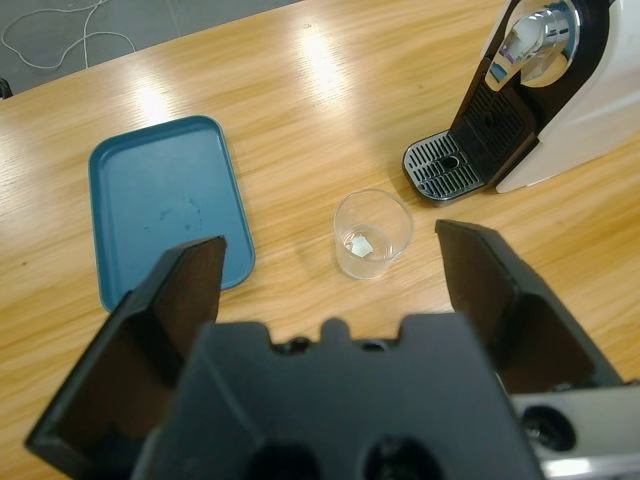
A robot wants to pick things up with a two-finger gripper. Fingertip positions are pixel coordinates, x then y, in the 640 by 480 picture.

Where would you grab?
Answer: [[327, 218], [414, 247]]

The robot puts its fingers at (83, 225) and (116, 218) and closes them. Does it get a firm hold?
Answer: Yes

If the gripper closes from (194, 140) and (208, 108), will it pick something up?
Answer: Yes

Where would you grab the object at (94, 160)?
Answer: [[212, 174], [250, 166]]

